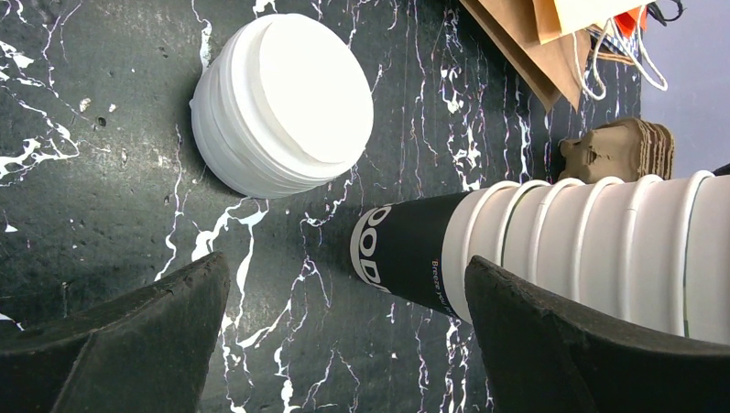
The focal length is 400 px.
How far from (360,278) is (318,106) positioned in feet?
0.477

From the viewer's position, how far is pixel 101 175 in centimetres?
18.9

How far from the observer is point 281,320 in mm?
253

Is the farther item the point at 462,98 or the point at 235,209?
the point at 462,98

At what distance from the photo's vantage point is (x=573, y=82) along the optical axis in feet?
1.400

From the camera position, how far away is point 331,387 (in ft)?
0.914

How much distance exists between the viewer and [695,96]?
701 millimetres

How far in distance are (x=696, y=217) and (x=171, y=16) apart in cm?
25.5

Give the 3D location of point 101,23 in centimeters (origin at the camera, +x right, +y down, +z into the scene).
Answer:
(-13.0, -9.0, 19.0)

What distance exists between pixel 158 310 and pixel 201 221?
0.446 ft

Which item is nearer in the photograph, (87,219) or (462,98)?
(87,219)

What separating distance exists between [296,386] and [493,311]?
18.7 cm

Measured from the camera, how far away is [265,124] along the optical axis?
0.181 m

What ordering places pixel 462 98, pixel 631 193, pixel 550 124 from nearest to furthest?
pixel 631 193, pixel 462 98, pixel 550 124

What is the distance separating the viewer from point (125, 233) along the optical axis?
0.196 metres

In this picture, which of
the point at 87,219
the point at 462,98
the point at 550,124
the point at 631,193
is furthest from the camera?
the point at 550,124

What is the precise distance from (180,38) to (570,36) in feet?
1.284

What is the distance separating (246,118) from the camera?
18.1cm

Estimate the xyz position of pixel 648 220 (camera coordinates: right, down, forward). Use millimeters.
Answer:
(106, 5, 149)

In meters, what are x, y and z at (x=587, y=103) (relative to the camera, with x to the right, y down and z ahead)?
(0.313, -0.145, 0.565)

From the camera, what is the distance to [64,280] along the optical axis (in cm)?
17.9

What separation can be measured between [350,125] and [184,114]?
9.2cm

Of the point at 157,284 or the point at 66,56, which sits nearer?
the point at 157,284
